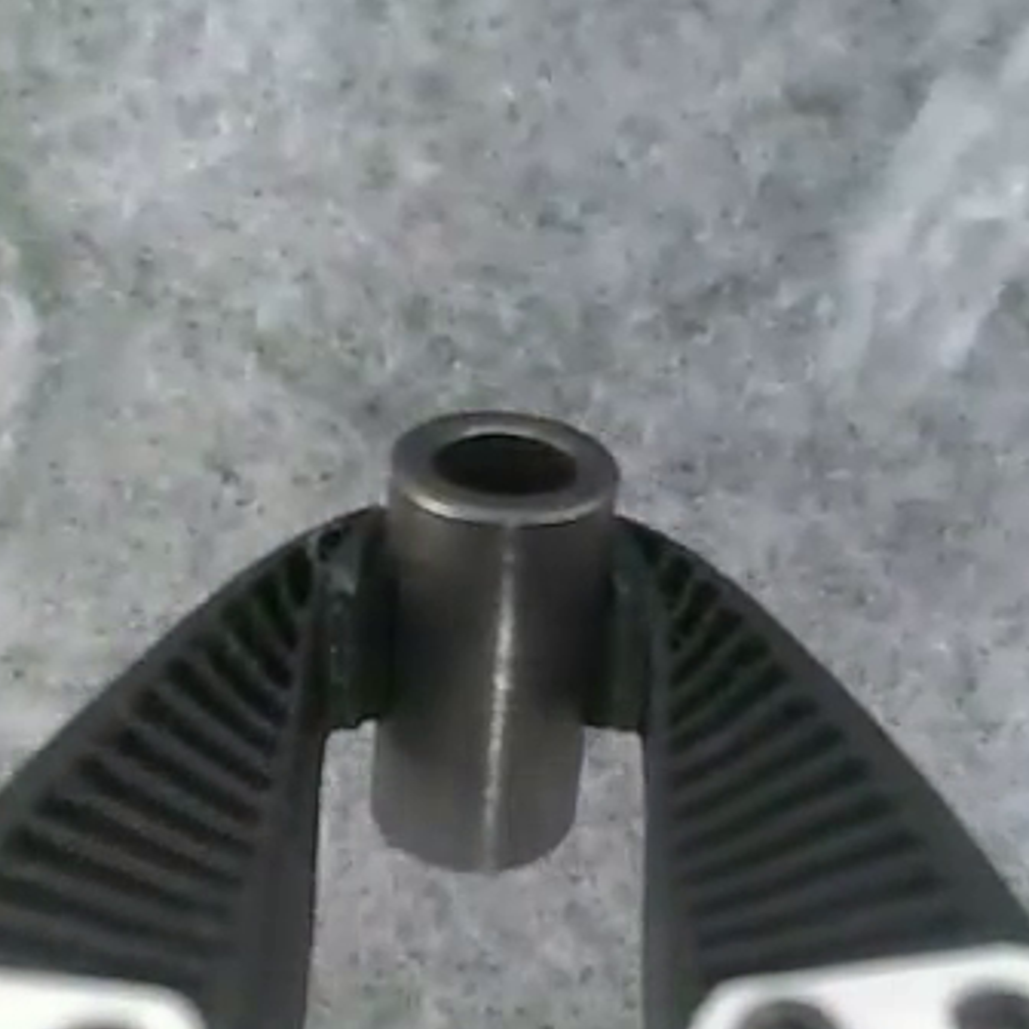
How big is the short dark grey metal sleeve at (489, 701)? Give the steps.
Actual span: about 3.9 cm
Edges: (478, 872), (508, 414)
Span in pixels = sqrt((508 - 478)^2 + (872 - 414)^2) = 459 px
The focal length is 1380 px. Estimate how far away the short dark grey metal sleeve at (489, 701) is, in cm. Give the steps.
Depth = focal length * actual span / span in pixels = 1380 * 3.9 / 459 = 11.7 cm
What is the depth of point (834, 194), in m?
0.131
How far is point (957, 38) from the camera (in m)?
0.129
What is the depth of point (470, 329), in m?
0.134
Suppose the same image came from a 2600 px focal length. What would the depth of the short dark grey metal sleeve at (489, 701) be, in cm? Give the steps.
Depth = focal length * actual span / span in pixels = 2600 * 3.9 / 459 = 22.1 cm
